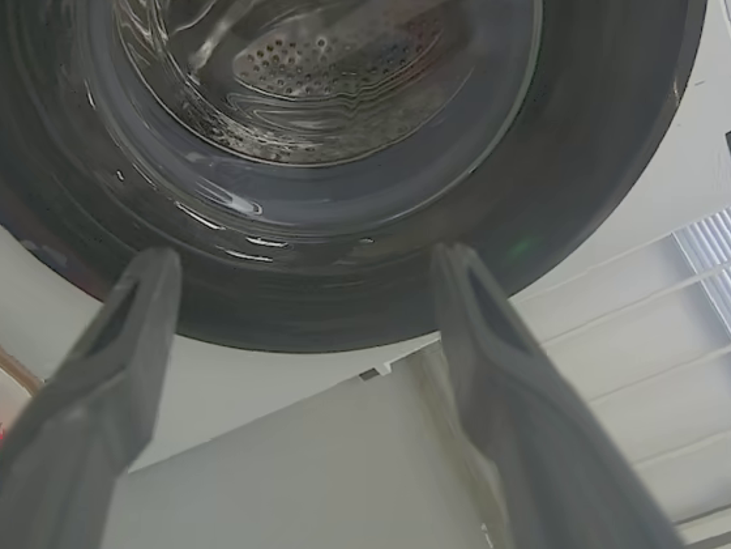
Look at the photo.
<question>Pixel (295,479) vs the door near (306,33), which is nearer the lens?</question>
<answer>door near (306,33)</answer>
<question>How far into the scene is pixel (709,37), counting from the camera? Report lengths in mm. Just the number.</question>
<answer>445</answer>
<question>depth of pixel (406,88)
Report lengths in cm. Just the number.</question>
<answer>48.9</answer>
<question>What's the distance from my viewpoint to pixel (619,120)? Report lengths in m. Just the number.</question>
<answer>0.433</answer>
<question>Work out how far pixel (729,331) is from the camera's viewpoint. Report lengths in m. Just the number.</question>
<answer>1.830</answer>
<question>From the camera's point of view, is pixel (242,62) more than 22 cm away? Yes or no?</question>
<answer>yes</answer>
